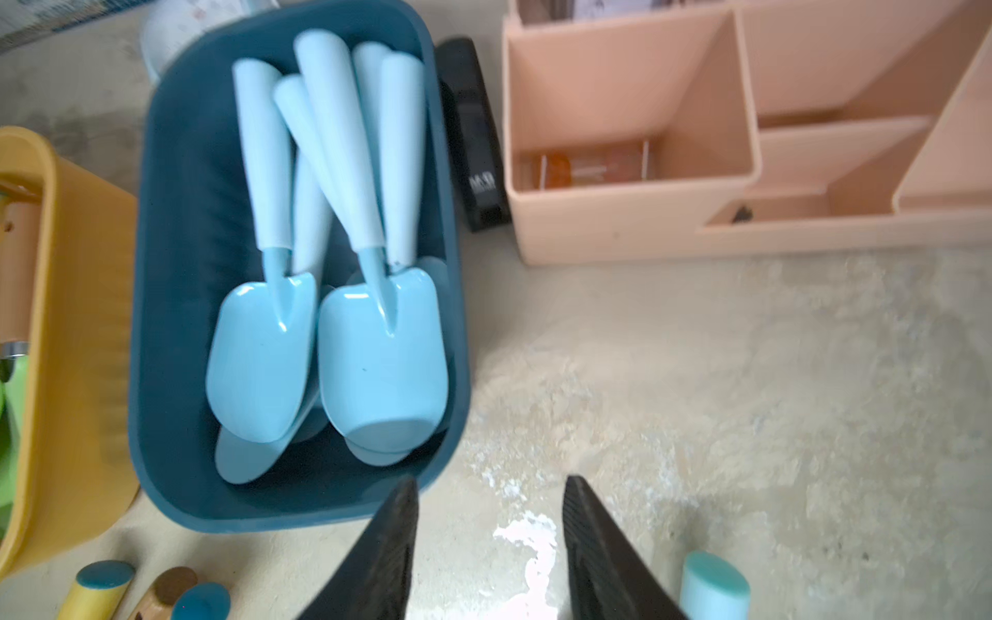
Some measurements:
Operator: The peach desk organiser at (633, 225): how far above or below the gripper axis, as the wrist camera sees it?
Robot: 5.0 cm up
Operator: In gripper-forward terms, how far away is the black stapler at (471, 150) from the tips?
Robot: 15.1 cm
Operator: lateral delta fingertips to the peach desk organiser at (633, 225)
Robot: 6.1 cm right
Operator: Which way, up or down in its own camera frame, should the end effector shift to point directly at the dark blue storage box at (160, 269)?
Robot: up
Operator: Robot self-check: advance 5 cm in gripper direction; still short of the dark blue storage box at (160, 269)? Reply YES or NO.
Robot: YES
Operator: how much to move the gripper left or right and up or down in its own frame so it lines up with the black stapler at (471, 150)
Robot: 1.2 cm left, 7.4 cm up
